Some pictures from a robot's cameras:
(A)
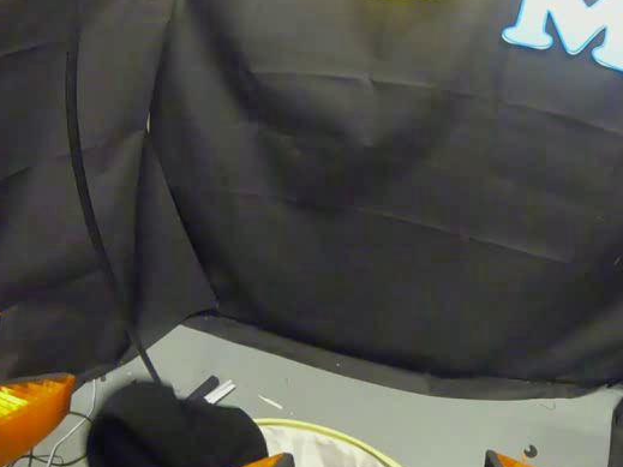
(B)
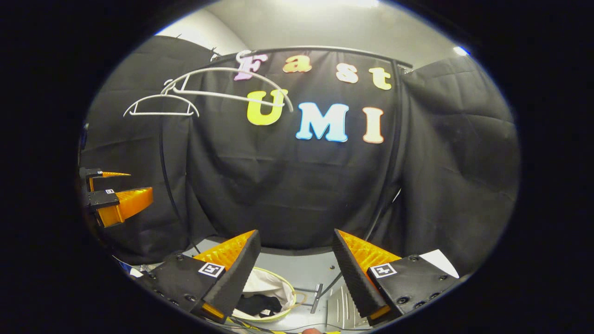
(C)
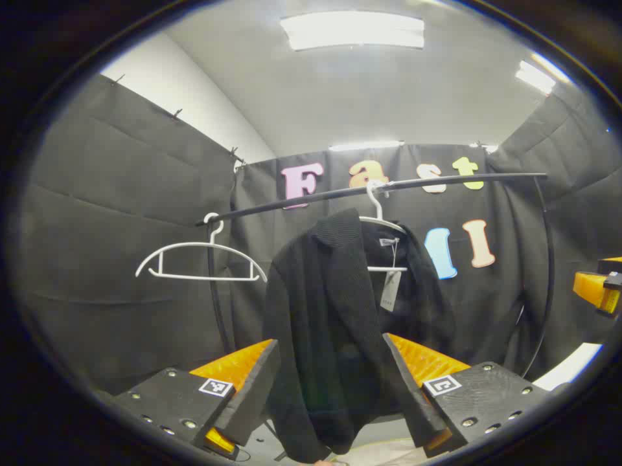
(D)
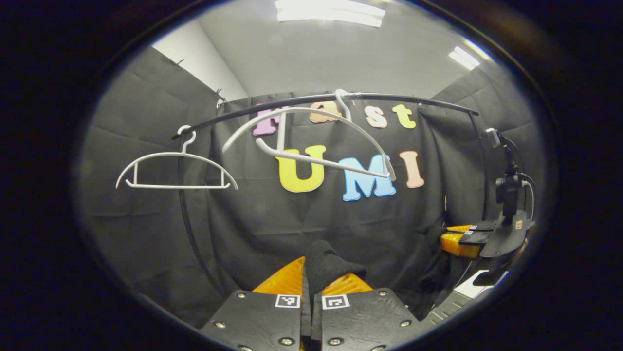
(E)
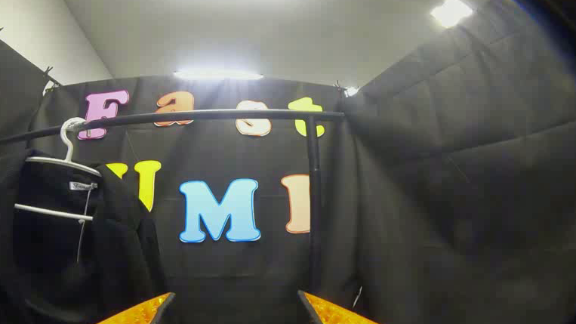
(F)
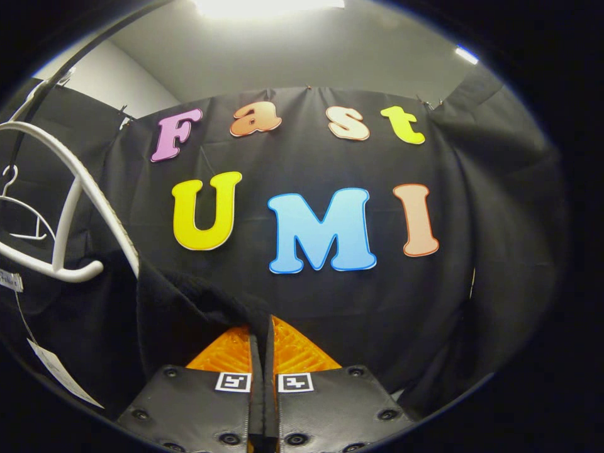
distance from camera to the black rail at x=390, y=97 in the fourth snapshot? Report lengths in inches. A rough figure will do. 11 inches
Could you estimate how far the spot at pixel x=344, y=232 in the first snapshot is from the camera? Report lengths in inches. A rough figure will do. 36 inches
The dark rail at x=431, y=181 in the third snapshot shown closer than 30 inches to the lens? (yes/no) yes
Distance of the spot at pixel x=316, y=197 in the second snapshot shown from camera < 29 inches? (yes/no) no
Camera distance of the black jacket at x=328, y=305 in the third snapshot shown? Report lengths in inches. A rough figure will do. 11 inches
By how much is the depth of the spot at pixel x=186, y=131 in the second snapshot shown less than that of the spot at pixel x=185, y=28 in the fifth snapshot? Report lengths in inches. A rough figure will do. 44 inches
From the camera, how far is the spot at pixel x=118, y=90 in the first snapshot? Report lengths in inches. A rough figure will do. 34 inches
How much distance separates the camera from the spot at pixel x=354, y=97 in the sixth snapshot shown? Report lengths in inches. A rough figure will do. 31 inches
